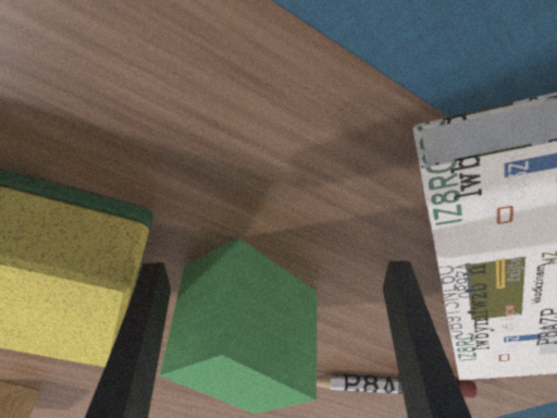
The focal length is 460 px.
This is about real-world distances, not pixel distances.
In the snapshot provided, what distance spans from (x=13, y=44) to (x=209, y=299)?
0.097 meters

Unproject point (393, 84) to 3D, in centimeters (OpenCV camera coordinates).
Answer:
(2.9, -3.2, 11.8)

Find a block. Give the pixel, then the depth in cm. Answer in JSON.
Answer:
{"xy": [244, 331], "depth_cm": 15.3}

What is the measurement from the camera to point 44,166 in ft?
0.485

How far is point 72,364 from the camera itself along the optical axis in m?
0.278

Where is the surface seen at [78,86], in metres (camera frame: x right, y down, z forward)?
(-0.054, -0.033, 0.124)

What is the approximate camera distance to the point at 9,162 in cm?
14.8

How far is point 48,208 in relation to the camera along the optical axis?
0.479 feet

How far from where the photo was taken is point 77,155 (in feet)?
0.470

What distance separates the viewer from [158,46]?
11.3 centimetres

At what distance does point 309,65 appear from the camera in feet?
0.377

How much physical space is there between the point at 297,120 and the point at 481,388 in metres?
0.222

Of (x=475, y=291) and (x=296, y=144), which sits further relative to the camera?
(x=475, y=291)

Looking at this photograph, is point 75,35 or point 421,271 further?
point 421,271

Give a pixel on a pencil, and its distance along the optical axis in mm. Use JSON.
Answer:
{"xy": [378, 383], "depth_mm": 257}

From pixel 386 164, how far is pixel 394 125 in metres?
0.015

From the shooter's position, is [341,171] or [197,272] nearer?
[341,171]

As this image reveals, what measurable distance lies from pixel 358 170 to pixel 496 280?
60 mm

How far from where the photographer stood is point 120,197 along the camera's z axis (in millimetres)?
158
